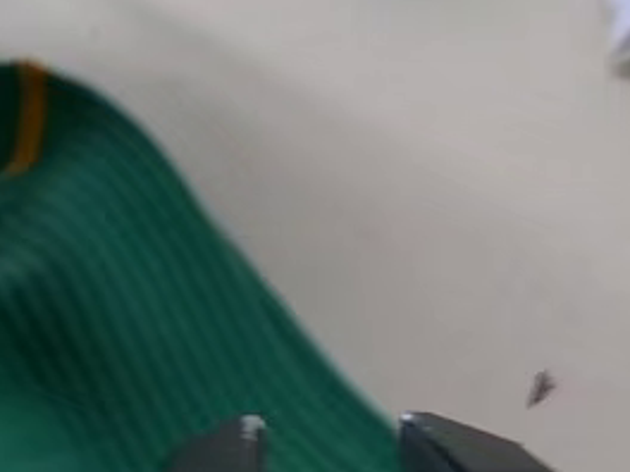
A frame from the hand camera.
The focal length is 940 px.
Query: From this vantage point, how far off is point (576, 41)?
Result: 21 cm
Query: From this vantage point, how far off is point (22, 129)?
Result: 17 cm
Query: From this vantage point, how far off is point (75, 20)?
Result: 24 cm
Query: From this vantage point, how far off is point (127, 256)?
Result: 15 cm
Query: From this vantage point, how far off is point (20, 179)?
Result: 16 cm
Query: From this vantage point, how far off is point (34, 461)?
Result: 13 cm
